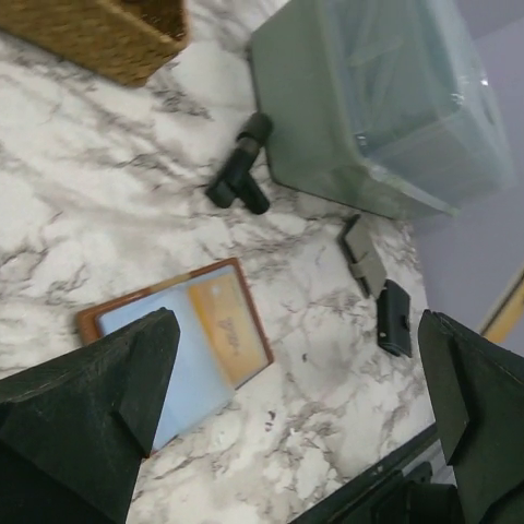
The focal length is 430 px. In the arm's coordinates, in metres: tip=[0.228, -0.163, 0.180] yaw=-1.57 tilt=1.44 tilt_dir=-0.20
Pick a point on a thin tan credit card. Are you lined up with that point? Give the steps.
Thin tan credit card: pixel (217, 299)
Spot straight below the gripper: (45, 378)
Offset right in the picture ≈ 0.112 m
Offset up in the picture ≈ 0.082 m
Picture right, in the arm's axes = (cos(yaw), sin(yaw)) = (cos(-1.57), sin(-1.57)) = (0.001, -1.000)
Picture up, in the arm's axes = (-sin(yaw), cos(yaw)) = (1.000, 0.001)
Move = offset right × picture right + offset up × picture up = 0.112 × (0.001, -1.000) + 0.082 × (1.000, 0.001) = (0.082, -0.112) m
Target = tip + move = (0.228, -0.163) + (0.082, -0.112) = (0.310, -0.275) m
Distance to move = √(0.082² + (-0.112)²) = 0.139 m
Lined up (within 0.02 m)? 0.139 ≥ 0.02, so no
